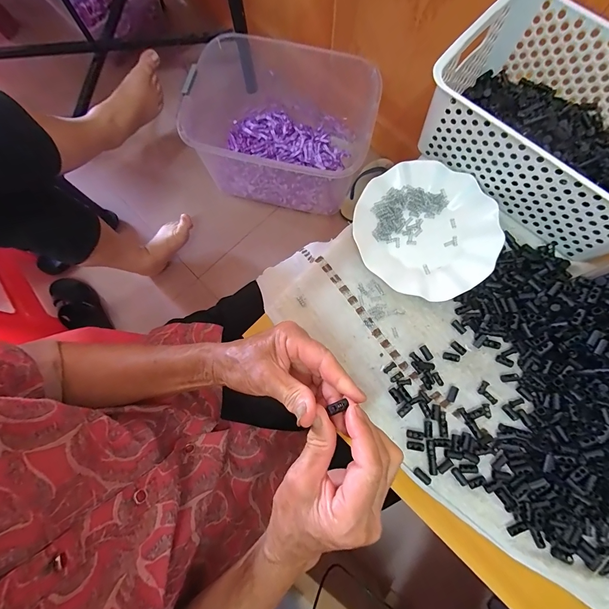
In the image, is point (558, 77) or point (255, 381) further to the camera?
point (558, 77)

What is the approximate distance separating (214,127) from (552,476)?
3.521 feet

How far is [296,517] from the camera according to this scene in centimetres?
23.8

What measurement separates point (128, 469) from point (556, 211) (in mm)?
542

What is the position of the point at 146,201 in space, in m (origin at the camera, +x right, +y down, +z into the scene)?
(-0.482, -0.315, 0.969)

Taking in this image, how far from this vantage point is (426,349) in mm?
388

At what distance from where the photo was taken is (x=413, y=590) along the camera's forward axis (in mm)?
809

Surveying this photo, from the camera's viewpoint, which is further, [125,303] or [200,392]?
[125,303]

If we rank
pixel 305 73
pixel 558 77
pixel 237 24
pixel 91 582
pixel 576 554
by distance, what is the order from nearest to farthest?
pixel 91 582 < pixel 576 554 < pixel 558 77 < pixel 237 24 < pixel 305 73

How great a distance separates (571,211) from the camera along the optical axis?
35.8cm

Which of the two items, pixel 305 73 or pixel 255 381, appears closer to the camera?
pixel 255 381

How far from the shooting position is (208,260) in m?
0.95

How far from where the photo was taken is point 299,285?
41.4 cm

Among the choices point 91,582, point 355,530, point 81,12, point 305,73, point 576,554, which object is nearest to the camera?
point 355,530

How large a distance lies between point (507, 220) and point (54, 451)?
0.55m

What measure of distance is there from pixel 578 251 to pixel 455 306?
16.2 centimetres

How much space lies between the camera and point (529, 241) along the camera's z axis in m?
0.42

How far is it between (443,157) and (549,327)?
0.25 m

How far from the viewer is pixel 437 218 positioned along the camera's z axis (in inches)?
16.81

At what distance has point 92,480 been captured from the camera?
0.944 feet

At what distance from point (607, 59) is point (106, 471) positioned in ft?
2.36

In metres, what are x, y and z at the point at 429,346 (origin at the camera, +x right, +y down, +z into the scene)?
(0.155, 0.052, 0.394)

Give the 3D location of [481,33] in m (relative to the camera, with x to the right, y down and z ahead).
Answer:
(0.214, -0.329, 0.385)
